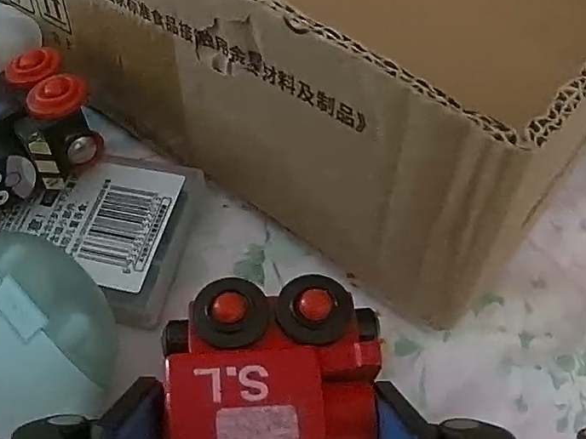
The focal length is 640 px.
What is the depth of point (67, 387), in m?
0.146
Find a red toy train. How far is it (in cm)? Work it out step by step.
Location: (267, 380)
Edges: (165, 385), (373, 382)
Span in pixels = √((373 - 165)² + (385 - 382)²) = 208 px
Real span ≈ 4.3 cm
Distance from the camera = focal length × real span / span in pixels = 640 × 4.3 / 208 = 13.2 cm
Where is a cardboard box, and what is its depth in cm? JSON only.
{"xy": [399, 96], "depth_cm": 12.2}
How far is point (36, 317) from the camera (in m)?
0.148
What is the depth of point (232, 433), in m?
0.120
